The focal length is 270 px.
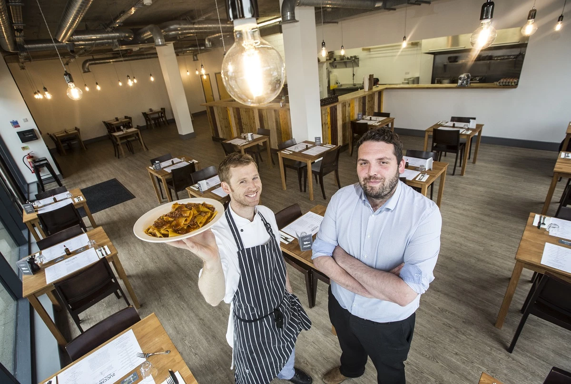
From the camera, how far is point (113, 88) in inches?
482

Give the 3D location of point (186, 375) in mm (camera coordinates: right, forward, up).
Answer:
(-572, 1570, -1057)

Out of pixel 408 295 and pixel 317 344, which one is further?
pixel 317 344

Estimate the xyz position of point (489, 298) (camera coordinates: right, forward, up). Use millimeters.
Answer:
(2125, 2836, -1106)

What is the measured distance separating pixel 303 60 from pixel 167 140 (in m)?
7.23

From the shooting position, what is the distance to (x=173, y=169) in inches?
193

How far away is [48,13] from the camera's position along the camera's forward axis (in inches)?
227

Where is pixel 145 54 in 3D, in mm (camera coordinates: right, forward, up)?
(-6463, 12594, 6364)

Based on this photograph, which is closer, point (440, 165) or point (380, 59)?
point (440, 165)

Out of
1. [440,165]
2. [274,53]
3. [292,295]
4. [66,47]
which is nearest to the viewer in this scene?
[274,53]

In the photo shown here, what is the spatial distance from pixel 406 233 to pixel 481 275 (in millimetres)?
2449

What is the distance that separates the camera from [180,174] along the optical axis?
4.90 metres

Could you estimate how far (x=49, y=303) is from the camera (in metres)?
3.21

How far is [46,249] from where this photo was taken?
2.94m

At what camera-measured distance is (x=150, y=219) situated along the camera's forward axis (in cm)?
177

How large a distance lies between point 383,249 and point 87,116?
14218mm

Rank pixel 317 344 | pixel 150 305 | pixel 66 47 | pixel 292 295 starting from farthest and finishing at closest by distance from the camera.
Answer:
pixel 66 47 → pixel 150 305 → pixel 317 344 → pixel 292 295

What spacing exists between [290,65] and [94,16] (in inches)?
200

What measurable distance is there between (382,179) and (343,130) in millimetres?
6234

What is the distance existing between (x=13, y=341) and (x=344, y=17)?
30.7ft

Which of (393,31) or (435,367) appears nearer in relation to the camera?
(435,367)

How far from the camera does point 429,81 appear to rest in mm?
9070

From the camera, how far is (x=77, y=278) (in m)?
2.52
